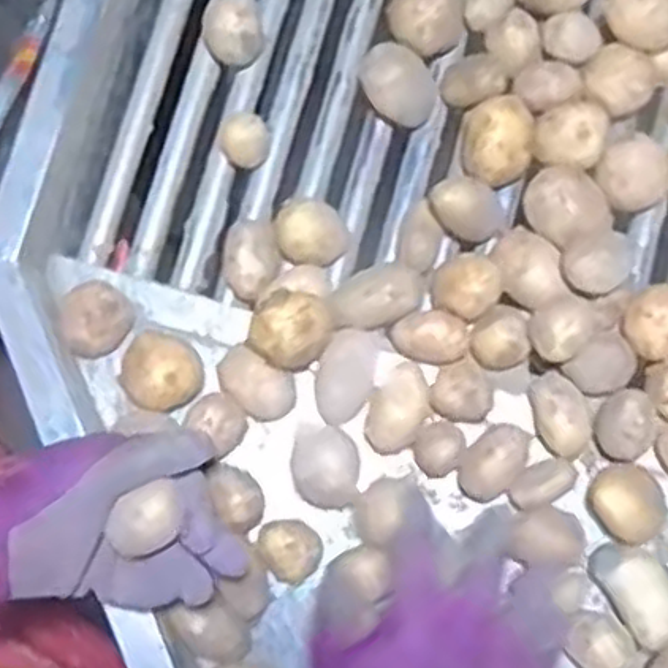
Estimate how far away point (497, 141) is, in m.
0.588
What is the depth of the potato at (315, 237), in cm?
60.5
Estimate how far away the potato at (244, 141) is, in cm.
62.7
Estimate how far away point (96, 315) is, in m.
0.578
